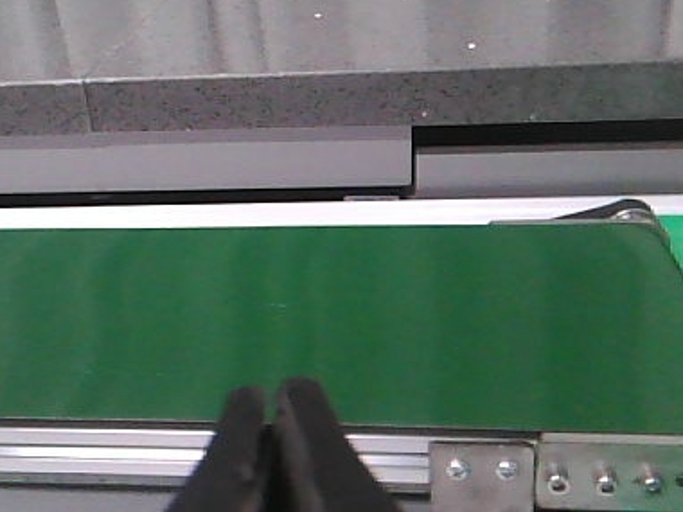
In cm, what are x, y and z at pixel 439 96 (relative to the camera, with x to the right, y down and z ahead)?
(6.3, -10.4, 57.5)

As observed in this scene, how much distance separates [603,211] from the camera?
442mm

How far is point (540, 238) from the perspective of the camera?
417mm

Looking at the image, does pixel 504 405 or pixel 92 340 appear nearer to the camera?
pixel 504 405

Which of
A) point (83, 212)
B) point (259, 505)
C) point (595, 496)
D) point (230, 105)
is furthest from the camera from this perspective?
point (83, 212)

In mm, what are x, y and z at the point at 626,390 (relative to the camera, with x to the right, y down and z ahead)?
(97, 46, 316)

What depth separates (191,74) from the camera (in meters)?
0.583

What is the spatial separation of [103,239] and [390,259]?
0.467ft

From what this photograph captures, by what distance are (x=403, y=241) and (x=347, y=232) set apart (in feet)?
0.091

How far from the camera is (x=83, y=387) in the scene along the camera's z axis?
32.6 cm

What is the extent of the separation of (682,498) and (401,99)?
0.339 meters

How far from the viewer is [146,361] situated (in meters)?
0.339

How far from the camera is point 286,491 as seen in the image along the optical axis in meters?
0.090

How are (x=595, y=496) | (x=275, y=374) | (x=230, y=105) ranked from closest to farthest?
(x=595, y=496) → (x=275, y=374) → (x=230, y=105)

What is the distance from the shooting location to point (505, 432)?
0.300 meters

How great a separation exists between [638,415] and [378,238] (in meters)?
0.154

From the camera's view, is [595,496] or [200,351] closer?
[595,496]

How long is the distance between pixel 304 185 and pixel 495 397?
0.335 m

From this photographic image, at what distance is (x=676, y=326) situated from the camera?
352 millimetres

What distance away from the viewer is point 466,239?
41.8 centimetres

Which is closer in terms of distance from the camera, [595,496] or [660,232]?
[595,496]

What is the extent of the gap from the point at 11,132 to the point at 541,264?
0.386m

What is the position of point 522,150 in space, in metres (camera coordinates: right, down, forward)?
(0.122, -0.072, 0.611)
